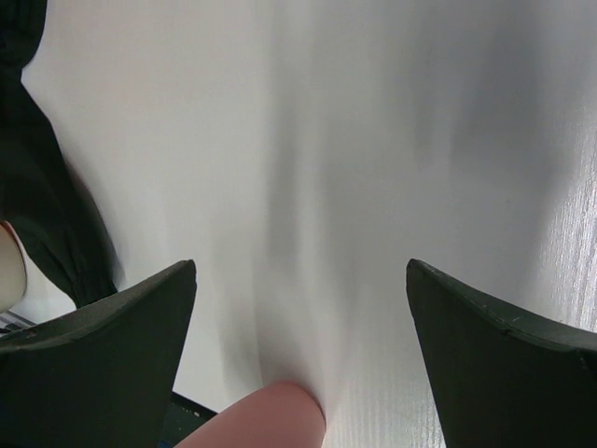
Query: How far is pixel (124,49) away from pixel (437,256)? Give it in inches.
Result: I get 10.9in.
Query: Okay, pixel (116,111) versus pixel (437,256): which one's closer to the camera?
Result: Closer: pixel (437,256)
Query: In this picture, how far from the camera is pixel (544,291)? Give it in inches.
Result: It's about 6.5in away.
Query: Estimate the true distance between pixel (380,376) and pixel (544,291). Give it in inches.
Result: 4.1in or so.
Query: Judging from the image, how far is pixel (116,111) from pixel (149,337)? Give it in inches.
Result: They're about 10.5in apart.
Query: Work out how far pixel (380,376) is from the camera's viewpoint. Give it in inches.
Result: Roughly 8.7in from the viewpoint.
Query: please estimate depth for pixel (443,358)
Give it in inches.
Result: 4.4in or so.
